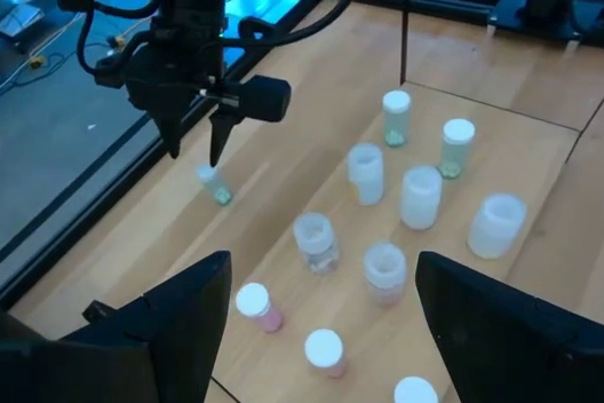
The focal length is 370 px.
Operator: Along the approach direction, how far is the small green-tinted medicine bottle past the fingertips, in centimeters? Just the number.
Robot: 34.3
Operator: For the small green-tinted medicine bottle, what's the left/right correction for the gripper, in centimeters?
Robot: 10.3 to the left
